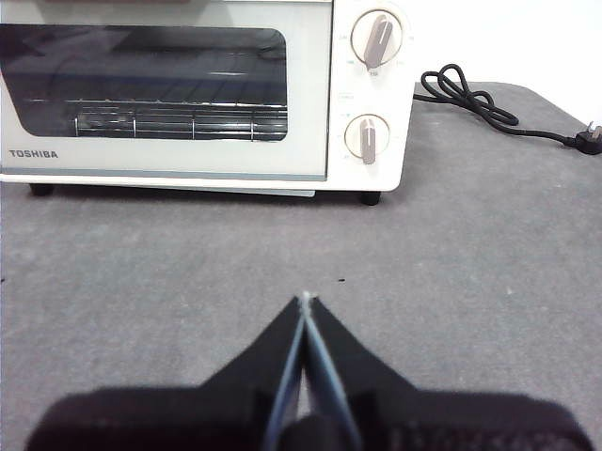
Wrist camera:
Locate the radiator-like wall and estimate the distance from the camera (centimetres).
I'd need a view that shows the radiator-like wall, and this one doesn't.
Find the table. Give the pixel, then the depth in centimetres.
x=470, y=264, 33.7cm
